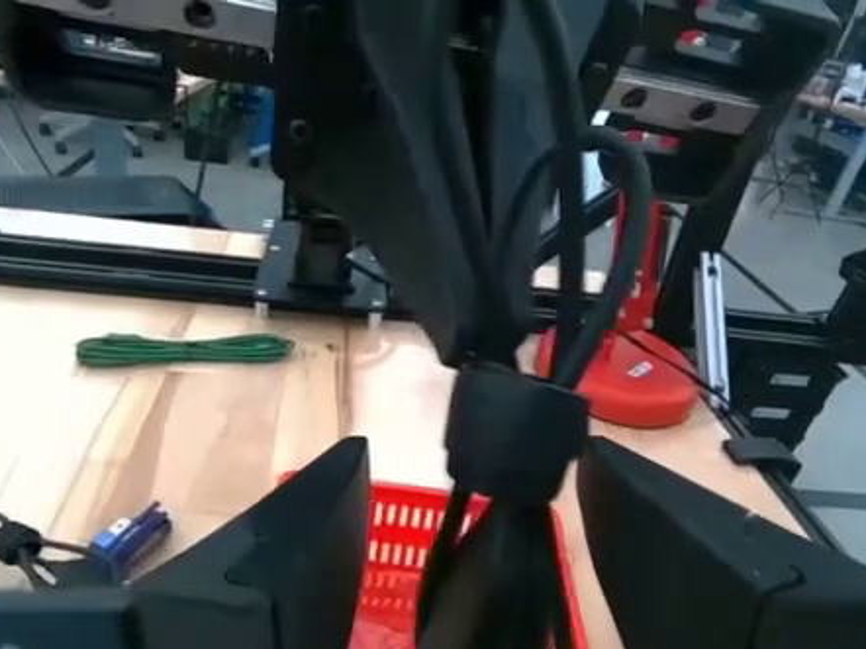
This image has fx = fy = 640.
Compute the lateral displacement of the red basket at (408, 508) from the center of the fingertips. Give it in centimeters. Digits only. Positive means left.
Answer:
+1.8
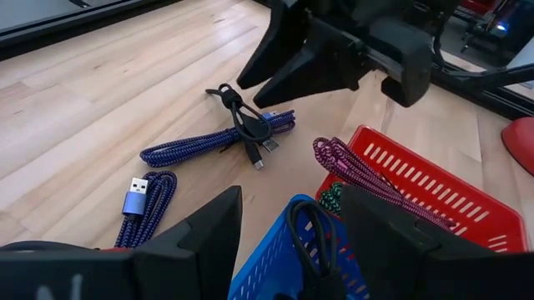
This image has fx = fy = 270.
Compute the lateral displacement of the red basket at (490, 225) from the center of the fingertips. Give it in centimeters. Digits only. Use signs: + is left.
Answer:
-17.8
